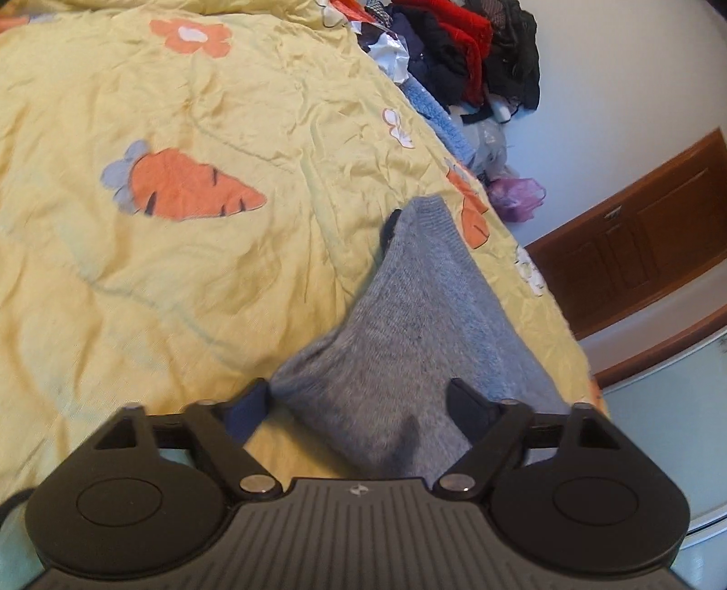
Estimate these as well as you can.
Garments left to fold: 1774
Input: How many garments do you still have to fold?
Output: 1774 garments
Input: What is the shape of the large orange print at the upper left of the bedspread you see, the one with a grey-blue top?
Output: Carrot-shaped
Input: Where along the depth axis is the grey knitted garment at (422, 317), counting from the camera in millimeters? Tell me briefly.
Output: Around 230 millimeters.
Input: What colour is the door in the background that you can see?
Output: The door is brown.
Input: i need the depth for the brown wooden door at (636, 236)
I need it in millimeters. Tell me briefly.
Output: I'd say 1672 millimeters.
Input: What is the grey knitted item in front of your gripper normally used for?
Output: Wearing as clothing
